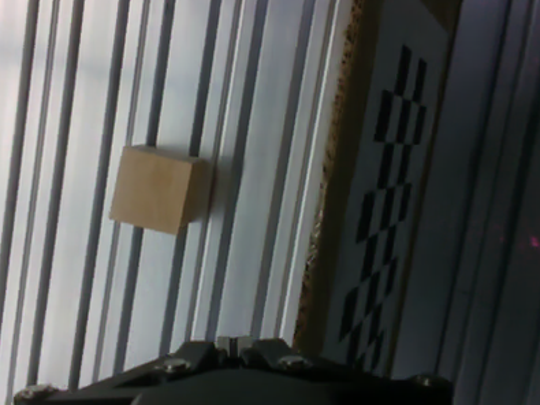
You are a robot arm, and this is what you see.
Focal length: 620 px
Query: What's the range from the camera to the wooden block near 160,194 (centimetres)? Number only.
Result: 49.3
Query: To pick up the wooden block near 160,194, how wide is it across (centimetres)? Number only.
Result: 6.2
